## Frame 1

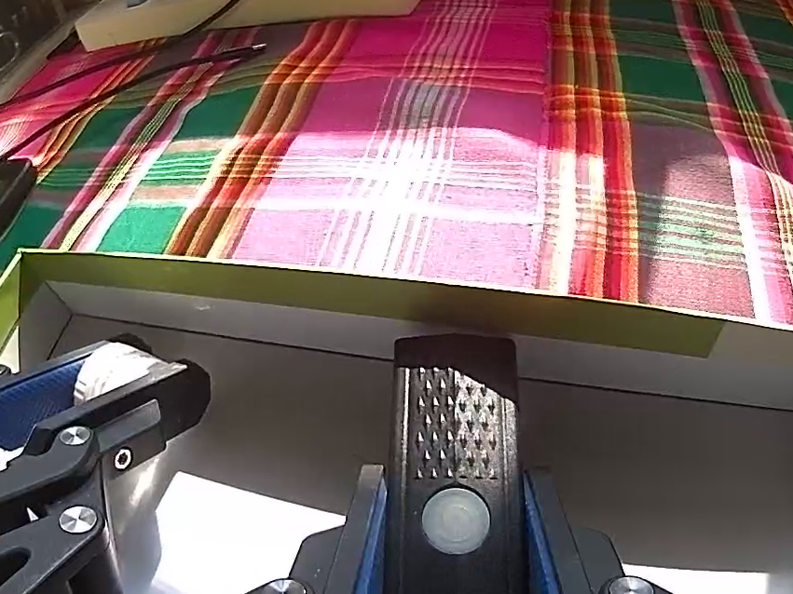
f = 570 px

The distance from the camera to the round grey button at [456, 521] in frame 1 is 10 cm.
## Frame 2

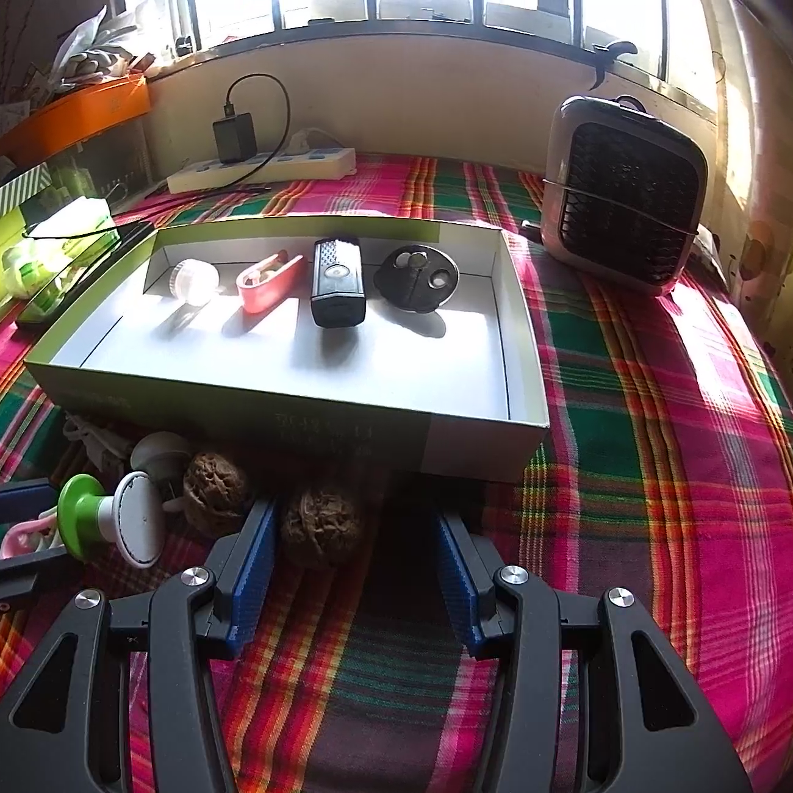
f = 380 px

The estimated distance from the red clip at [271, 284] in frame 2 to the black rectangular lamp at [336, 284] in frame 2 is 4 cm.
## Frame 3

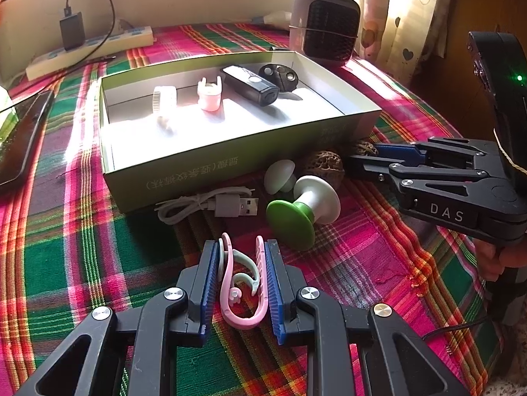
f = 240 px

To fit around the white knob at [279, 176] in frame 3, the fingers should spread 2 cm.
